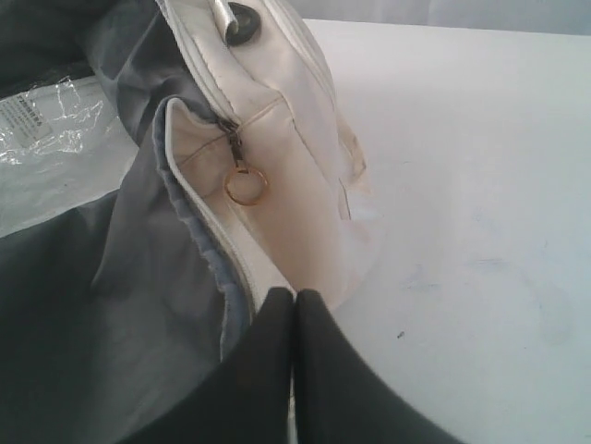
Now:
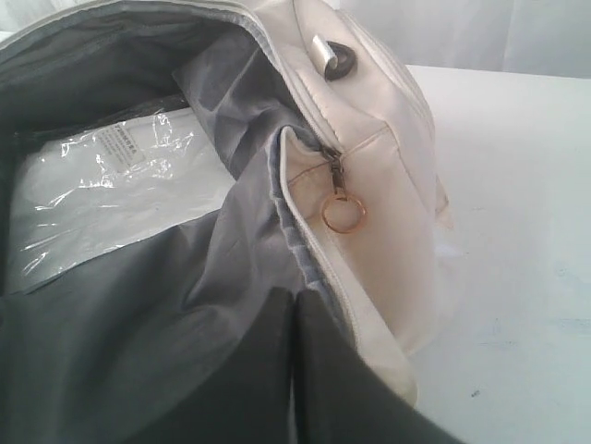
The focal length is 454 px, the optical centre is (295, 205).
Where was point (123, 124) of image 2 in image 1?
[26, 94]
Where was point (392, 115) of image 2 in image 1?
[288, 84]
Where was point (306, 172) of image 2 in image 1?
[207, 145]
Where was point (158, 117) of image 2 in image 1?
[64, 86]
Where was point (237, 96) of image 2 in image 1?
[138, 63]
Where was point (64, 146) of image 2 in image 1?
out of view
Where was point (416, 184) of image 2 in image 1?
[317, 153]
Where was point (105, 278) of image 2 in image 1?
[5, 261]
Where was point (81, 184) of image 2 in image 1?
out of view
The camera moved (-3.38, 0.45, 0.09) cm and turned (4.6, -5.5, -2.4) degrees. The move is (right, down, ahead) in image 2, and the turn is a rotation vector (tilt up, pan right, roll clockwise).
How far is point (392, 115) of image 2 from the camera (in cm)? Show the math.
Match in image 1: (288, 84)
Lens distortion: small
Corrected for the turn = (288, 84) rotated by (-4.6, 5.5, 2.4) degrees = (336, 123)
Shift in x = 336 - 392 = -56 px
Pixels from centre = 336 - 295 = 41 px
Depth = (focal length * move right - pixels from centre * move ahead) / shift = (454 * (-3.38) - 41 * 0.09) / (-56) = (-1534.52 - 3.69) / (-56) = -1538.21 / (-56) = 27.5 cm
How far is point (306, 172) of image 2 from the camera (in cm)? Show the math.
Match in image 1: (207, 145)
Lens distortion: small
Corrected for the turn = (207, 145) rotated by (-4.6, 5.5, 2.4) degrees = (254, 180)
Shift in x = 254 - 306 = -52 px
Pixels from centre = 254 - 295 = -41 px
Depth = (focal length * move right - pixels from centre * move ahead) / shift = (454 * (-3.38) - (-41) * 0.09) / (-52) = (-1534.52 - (-3.69)) / (-52) = -1530.83 / (-52) = 29.4 cm
